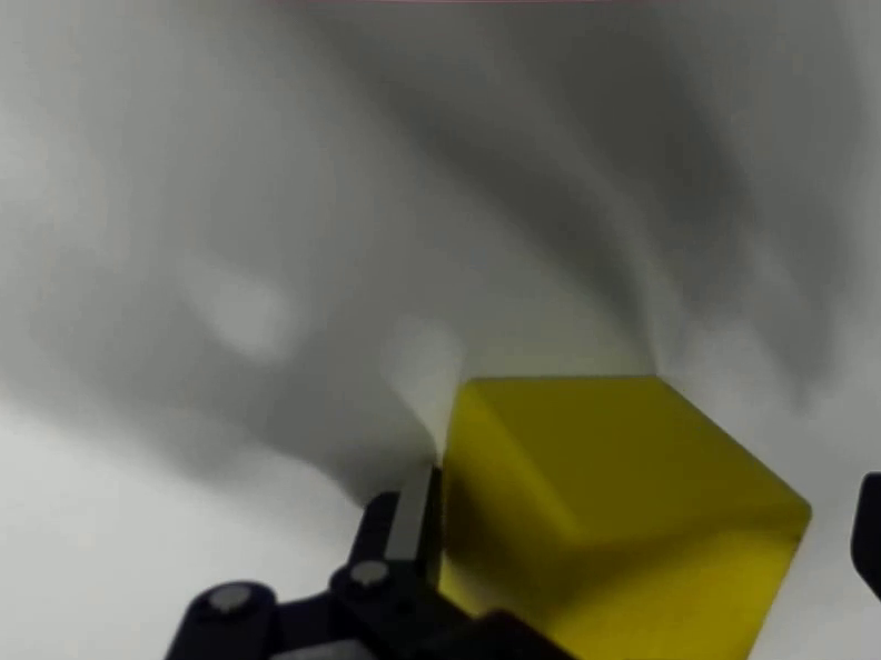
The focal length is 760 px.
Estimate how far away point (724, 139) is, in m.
0.146
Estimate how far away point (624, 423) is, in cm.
14.7
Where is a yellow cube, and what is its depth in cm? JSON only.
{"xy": [617, 477], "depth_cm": 12.9}
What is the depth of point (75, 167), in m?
0.106
